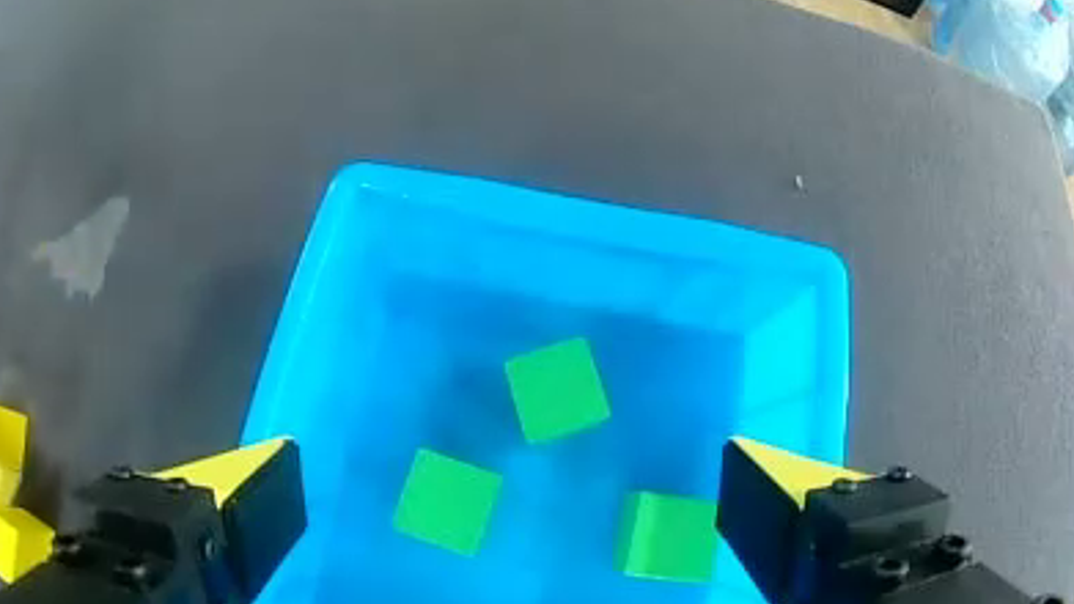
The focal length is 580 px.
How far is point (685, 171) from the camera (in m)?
0.263
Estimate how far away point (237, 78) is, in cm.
28.9
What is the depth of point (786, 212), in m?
0.255
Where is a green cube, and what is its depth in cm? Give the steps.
Pixel: (558, 393)
Edge pixels: (514, 404), (598, 378)
Apparent size = √((598 - 514)² + (404 - 378)²) = 88 px
True size ≈ 2.9 cm
Depth = focal length × true size / apparent size = 580 × 2.9 / 88 = 19.1 cm
